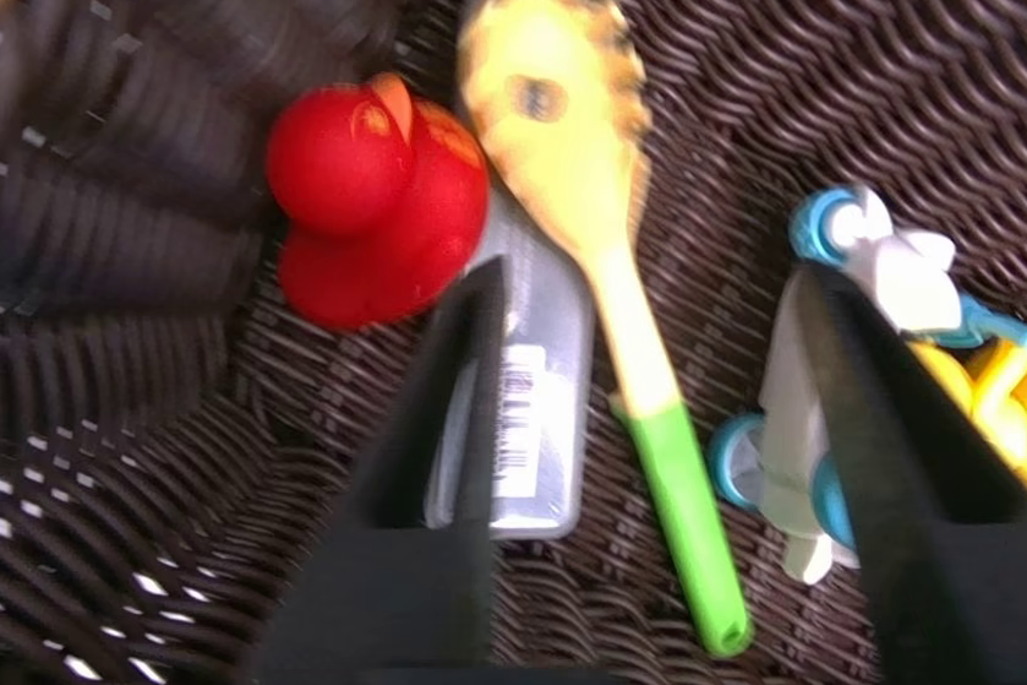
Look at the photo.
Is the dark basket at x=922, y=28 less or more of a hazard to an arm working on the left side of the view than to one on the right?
less
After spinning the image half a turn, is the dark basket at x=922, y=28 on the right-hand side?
no
